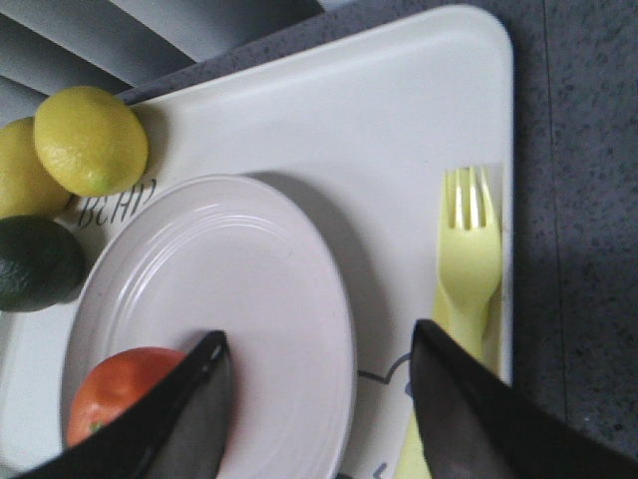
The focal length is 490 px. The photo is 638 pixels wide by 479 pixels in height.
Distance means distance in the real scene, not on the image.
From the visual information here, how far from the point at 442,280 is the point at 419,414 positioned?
0.10 m

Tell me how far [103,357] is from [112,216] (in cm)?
9.7

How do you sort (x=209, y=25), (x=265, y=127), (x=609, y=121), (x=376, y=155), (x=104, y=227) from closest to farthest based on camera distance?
(x=609, y=121) → (x=376, y=155) → (x=265, y=127) → (x=209, y=25) → (x=104, y=227)

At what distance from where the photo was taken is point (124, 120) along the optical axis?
300mm

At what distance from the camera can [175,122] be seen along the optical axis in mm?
327

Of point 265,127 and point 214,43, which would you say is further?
point 214,43

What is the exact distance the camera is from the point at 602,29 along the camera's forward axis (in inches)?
7.75

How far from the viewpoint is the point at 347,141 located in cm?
25.0

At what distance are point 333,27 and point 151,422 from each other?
0.805 ft

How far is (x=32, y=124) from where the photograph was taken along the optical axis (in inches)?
13.51

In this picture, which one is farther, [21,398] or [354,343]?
[21,398]

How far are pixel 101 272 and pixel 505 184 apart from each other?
24.2 centimetres

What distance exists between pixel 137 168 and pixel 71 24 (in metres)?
0.12

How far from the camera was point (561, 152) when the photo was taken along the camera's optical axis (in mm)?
194

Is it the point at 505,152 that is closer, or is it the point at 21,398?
the point at 505,152

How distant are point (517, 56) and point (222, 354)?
0.606ft

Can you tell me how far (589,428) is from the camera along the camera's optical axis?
0.550 feet

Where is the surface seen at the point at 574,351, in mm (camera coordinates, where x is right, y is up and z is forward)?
(91, -44, 175)

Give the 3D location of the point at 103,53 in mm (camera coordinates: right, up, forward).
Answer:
(-154, 127, 360)

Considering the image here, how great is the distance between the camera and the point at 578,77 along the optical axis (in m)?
0.20

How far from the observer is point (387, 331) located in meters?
0.21

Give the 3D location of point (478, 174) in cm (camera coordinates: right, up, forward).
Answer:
(6.7, 2.2, 20.3)

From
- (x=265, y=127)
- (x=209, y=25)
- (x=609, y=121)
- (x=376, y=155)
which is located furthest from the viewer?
(x=209, y=25)
